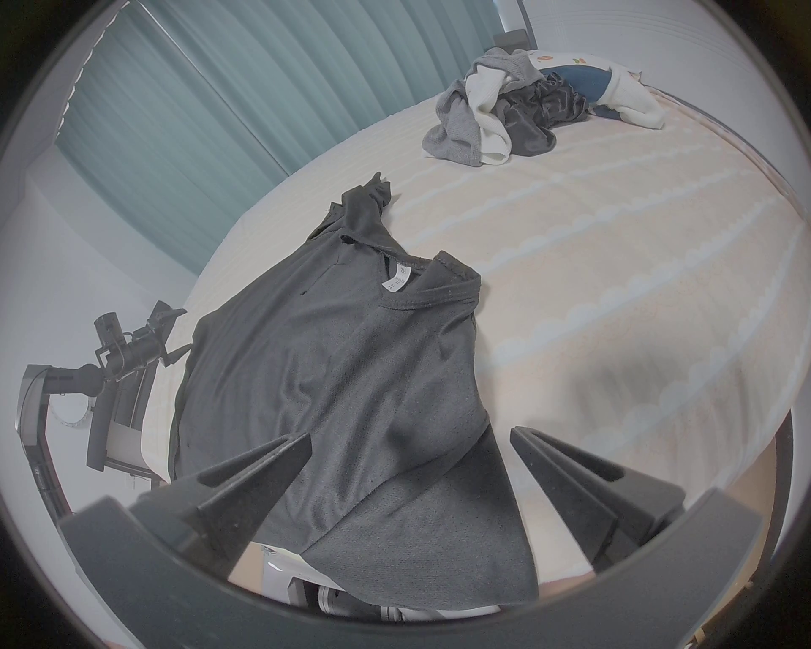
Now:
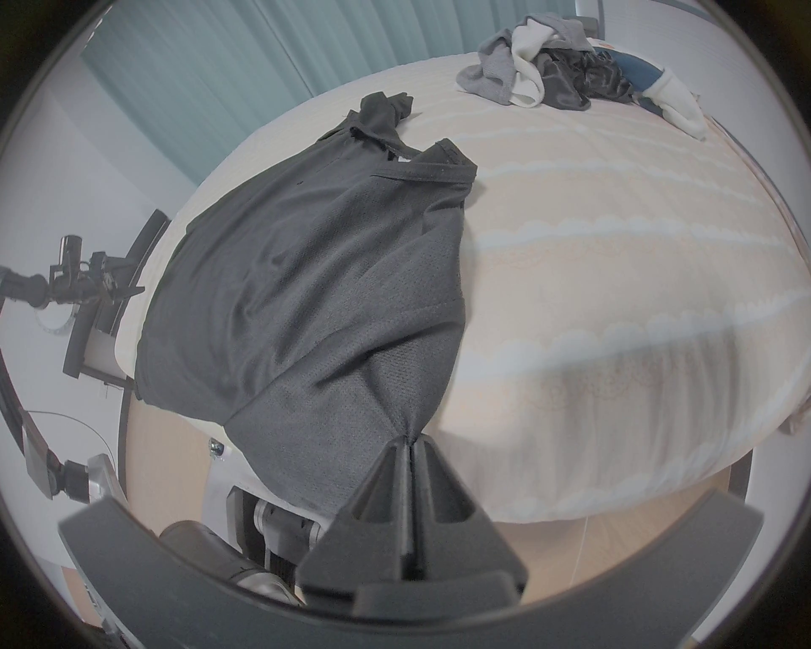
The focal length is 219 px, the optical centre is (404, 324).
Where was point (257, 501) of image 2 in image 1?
[319, 587]
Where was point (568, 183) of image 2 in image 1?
[565, 259]
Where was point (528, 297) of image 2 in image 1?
[553, 407]
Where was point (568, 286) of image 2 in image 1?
[586, 386]
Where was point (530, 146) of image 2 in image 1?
[518, 220]
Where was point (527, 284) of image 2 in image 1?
[550, 394]
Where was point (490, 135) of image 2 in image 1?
[476, 214]
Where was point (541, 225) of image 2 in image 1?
[551, 323]
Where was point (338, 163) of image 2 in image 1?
[336, 270]
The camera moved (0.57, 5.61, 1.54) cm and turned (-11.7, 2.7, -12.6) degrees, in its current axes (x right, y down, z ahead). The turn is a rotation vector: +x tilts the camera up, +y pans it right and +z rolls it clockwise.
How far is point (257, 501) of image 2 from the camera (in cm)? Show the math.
Match in image 1: (319, 587)
Lens distortion: too large to triangulate
Estimated depth ≈ 30.6 cm
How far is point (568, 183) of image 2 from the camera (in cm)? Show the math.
Match in image 1: (565, 259)
Lens distortion: too large to triangulate
Estimated depth ≈ 12.5 cm
